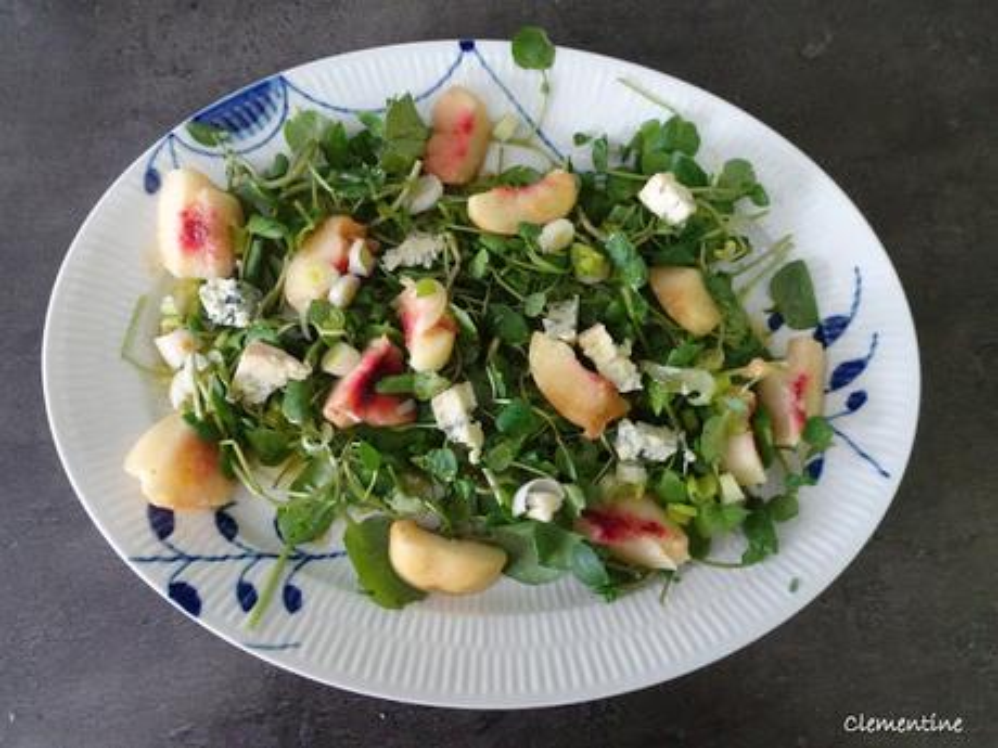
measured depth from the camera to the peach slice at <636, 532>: 22in
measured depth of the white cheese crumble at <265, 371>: 22in
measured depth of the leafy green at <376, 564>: 22in
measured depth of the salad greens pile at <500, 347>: 23in
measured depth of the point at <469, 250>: 23in
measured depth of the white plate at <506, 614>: 23in
